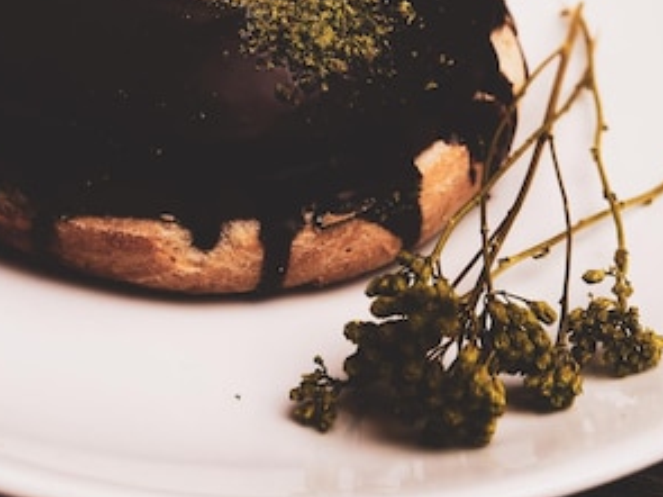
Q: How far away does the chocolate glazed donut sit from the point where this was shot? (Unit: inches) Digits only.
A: 15.4
